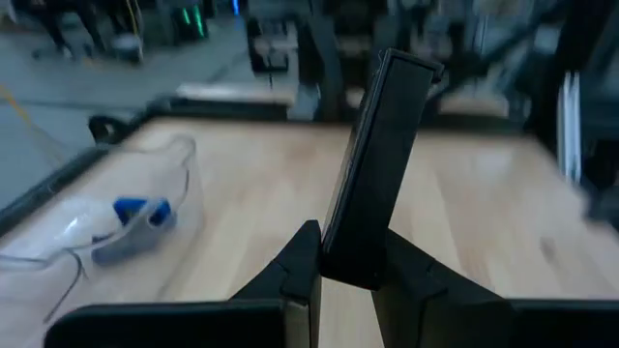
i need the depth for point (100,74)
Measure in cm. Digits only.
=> 344.4
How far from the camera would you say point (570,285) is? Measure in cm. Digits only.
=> 30.6
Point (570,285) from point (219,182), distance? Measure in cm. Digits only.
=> 43.1
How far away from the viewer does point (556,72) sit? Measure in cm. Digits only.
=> 47.8
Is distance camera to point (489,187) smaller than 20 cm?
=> nope
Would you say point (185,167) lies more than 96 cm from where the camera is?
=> nope
